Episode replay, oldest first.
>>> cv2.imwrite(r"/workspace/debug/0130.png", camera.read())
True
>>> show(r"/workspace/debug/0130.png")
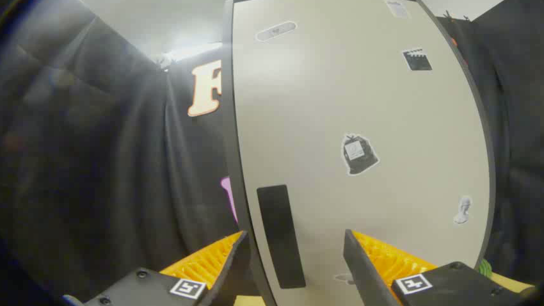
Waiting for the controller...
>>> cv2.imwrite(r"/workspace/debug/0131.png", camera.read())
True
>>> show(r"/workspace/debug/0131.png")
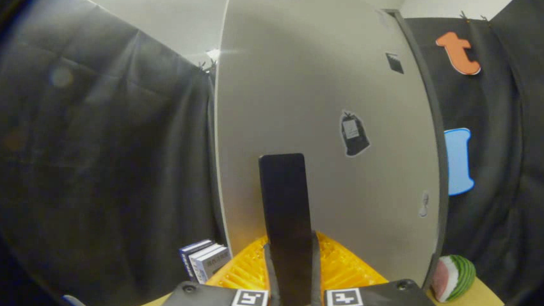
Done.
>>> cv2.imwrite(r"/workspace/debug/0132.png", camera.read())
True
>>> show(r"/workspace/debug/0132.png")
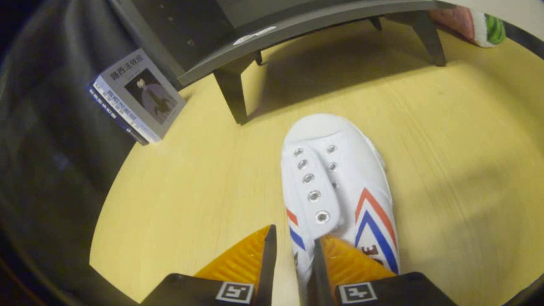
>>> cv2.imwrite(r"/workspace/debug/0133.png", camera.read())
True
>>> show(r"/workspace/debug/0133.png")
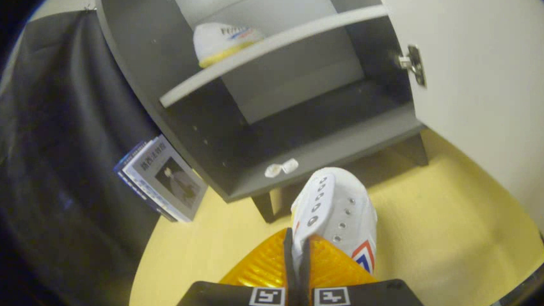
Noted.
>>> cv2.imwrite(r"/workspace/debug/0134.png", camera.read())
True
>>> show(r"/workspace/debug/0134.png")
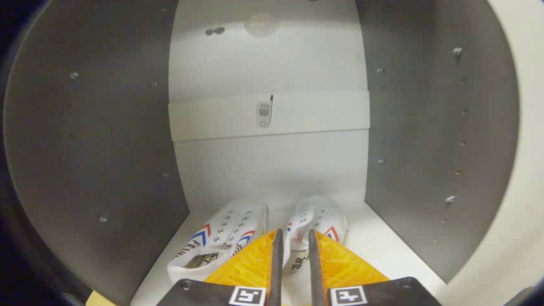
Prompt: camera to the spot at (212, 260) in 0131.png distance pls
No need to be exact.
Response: About 580 mm.

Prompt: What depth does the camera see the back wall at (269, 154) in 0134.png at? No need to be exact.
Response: The camera is 328 mm from the back wall at (269, 154) in 0134.png.

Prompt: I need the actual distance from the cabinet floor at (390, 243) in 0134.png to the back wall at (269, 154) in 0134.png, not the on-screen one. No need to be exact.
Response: 235 mm or so.

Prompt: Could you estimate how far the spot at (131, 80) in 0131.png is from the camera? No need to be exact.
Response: Roughly 635 mm.

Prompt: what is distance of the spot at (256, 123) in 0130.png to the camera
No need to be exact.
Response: 234 mm or so.

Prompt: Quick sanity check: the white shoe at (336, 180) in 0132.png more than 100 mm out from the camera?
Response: yes

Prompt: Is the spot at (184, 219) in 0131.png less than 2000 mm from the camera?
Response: yes

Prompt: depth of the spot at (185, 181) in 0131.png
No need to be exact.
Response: 955 mm or so.

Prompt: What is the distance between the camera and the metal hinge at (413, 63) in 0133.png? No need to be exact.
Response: I'd estimate 196 mm.

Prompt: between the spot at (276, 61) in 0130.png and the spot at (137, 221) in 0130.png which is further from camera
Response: The spot at (137, 221) in 0130.png is farther.

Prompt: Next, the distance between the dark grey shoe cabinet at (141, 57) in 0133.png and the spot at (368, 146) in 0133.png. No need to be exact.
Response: Best guess: 356 mm.

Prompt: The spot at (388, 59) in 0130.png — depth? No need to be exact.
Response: Roughly 218 mm from the viewpoint.

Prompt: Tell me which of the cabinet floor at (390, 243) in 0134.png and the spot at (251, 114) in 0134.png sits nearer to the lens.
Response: That's the cabinet floor at (390, 243) in 0134.png.

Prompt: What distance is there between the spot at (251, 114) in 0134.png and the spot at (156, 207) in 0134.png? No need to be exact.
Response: Around 211 mm, point to point.

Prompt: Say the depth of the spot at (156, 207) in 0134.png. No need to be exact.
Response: 251 mm from the camera.

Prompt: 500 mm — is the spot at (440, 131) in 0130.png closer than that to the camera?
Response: yes

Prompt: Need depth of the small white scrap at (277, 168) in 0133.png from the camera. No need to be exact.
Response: Looks like 338 mm.

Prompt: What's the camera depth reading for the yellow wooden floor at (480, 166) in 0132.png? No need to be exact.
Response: I'd say 123 mm.

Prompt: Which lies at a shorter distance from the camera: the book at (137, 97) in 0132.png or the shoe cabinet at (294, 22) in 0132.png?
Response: Going with the shoe cabinet.

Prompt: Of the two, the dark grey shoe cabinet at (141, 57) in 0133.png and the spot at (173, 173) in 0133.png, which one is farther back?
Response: Farther: the spot at (173, 173) in 0133.png

